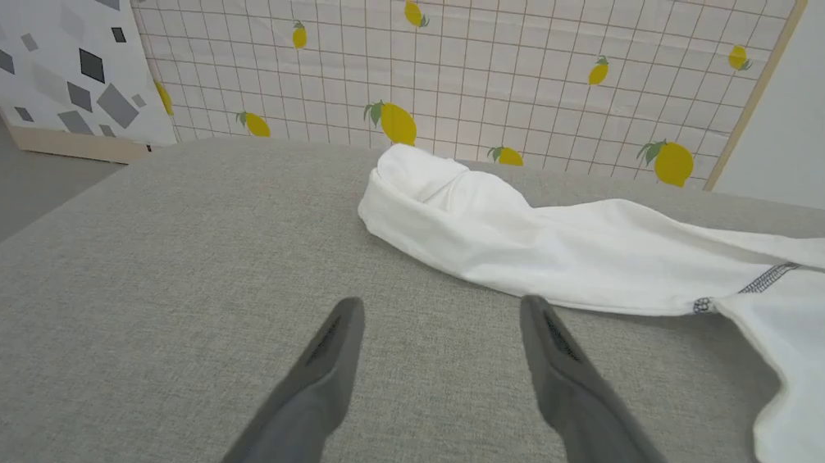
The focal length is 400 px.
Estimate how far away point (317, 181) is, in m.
0.328
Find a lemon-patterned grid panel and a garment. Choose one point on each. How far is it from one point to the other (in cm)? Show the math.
Lemon-patterned grid panel: at (479, 74), depth ≈ 79.1 cm
Garment: at (577, 247), depth ≈ 24.2 cm
Difference in the image plane ≈ 38.9 cm
Depth difference = 79.1 − 24.2 = 54.9 cm
Total distance = √(difference in the image plane² + depth difference²) = √(38.9² + 54.9²) = 67.3 cm
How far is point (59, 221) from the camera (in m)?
0.282
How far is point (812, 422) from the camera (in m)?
0.169
